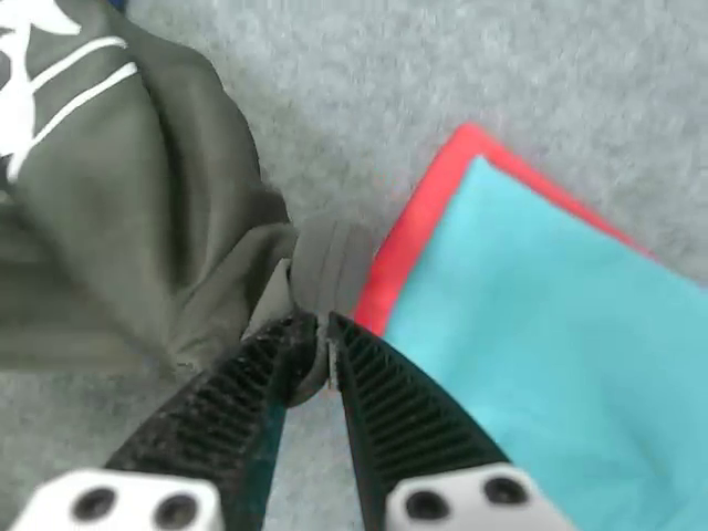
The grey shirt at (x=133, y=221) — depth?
The range from the camera to the grey shirt at (x=133, y=221) is 6.7 inches.
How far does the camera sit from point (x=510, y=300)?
Looking through the camera, point (x=510, y=300) is about 8.8 inches away.
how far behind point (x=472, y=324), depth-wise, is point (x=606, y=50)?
Compared with point (x=472, y=324), point (x=606, y=50) is farther from the lens by 2.3 inches.
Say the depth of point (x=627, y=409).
The distance between the camera and point (x=627, y=409) comes out to 8.7 inches.
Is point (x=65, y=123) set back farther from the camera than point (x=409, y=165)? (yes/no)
no
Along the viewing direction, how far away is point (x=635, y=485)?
The camera sees point (x=635, y=485) at a depth of 8.4 inches.
